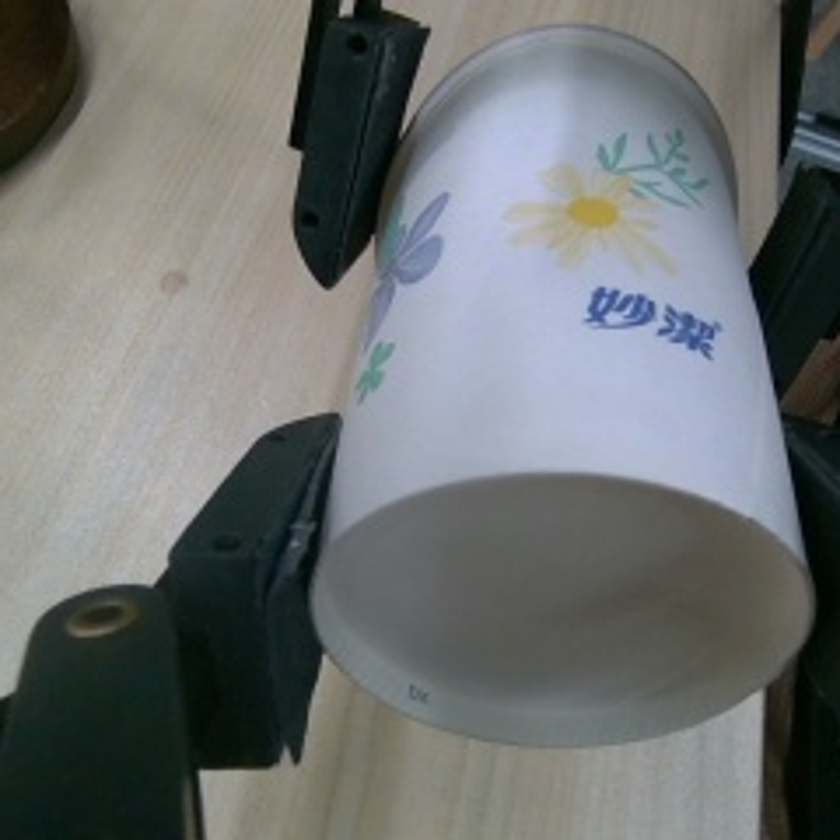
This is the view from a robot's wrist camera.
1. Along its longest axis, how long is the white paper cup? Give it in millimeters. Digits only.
89
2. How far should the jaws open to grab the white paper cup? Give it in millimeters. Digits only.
43
